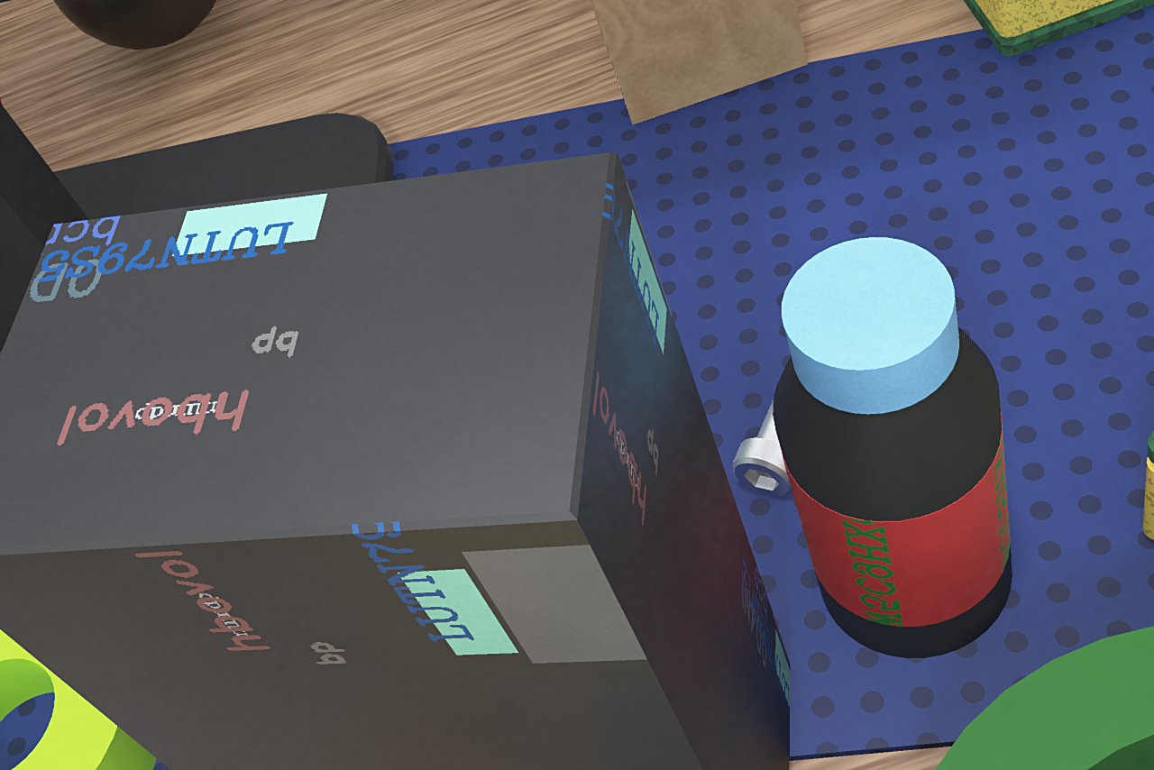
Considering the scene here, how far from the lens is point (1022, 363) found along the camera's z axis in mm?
357

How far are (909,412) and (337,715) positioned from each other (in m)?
0.112

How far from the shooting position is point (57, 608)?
20.0cm

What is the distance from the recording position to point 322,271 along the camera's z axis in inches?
8.00

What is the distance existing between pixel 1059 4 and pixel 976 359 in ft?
0.594

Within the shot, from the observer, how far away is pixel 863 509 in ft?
0.898

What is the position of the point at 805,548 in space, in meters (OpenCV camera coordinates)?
(0.053, 0.038, 0.342)

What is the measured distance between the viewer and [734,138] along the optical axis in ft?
1.410

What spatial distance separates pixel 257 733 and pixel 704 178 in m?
0.241

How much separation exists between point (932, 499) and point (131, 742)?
19.6 centimetres

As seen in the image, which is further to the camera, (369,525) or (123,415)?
(123,415)

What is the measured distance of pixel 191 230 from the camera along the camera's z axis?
0.709 ft

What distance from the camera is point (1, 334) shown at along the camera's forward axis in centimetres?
43.8

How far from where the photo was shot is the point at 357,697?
214 millimetres

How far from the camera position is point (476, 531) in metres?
0.172

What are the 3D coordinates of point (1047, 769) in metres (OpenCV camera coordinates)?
(0.081, 0.066, 0.252)

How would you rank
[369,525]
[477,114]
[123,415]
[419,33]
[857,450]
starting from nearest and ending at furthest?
[369,525], [123,415], [857,450], [477,114], [419,33]

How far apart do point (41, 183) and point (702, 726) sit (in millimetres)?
275

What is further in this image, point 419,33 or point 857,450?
point 419,33

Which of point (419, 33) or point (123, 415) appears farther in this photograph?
point (419, 33)

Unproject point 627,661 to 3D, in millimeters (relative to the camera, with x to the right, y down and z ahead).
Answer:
(7, 37, 196)

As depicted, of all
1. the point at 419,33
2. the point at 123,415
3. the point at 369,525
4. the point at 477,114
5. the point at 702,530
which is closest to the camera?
the point at 369,525

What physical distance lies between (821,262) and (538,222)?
0.275ft
